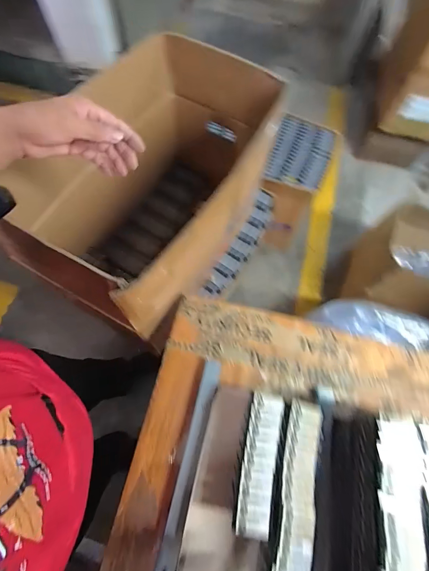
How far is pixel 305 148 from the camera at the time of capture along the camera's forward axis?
119.9cm

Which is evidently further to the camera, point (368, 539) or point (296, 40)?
point (296, 40)

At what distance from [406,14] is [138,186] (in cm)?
200.1

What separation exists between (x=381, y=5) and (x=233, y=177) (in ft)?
7.35

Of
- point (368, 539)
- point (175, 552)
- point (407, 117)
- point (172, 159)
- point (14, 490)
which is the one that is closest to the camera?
point (14, 490)

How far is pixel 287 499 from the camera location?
0.44m

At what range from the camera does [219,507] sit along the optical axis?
499mm

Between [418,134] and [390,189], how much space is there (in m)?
0.29

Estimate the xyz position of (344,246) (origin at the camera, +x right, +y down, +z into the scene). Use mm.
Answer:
(698, -211, 1587)

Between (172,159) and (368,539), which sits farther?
(172,159)

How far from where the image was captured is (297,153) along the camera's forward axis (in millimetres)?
1200

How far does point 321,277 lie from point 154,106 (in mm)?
1162

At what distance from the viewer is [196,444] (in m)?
0.52

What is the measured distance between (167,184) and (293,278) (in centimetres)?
86.3

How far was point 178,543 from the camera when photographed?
1.466ft

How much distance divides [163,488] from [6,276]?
1.35 meters

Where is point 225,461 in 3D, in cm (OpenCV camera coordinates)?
(1.9, 30.7, 52.5)

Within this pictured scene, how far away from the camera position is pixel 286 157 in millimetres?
1190

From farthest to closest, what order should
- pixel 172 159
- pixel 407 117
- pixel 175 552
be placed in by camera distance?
pixel 407 117 → pixel 172 159 → pixel 175 552

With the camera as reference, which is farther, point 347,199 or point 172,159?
point 347,199

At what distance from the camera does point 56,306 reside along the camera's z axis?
141.1 cm

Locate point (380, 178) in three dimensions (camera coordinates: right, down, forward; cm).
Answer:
(95.5, -62.2, 169.1)

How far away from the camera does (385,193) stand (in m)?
1.60
